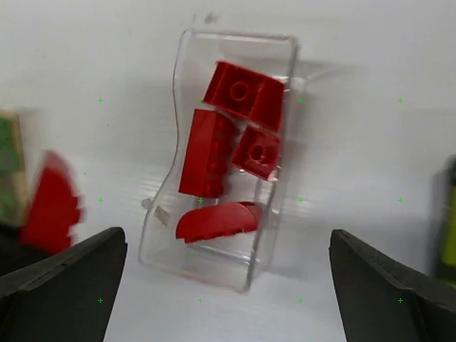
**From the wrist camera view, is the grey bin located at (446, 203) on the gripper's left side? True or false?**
false

